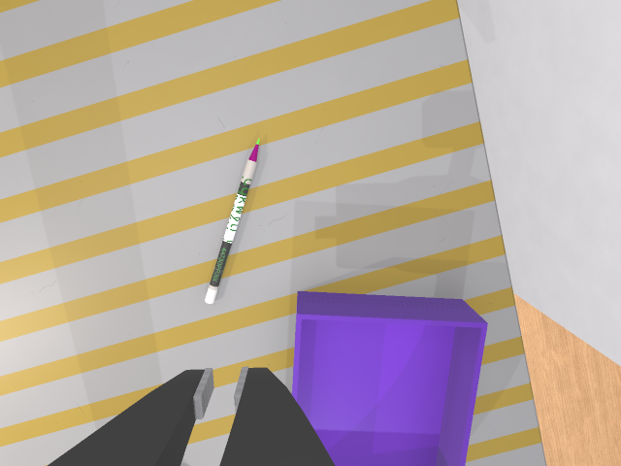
Depth reading at the pen at 232,225?
32.2 cm

Depth reading at the tray at 388,376?
35.8 cm

Depth reading at the surface at 419,406?
36.5 cm

Depth reading at the surface at 104,171?
31.9 cm

Depth reading at the surface at 8,120?
31.0 cm

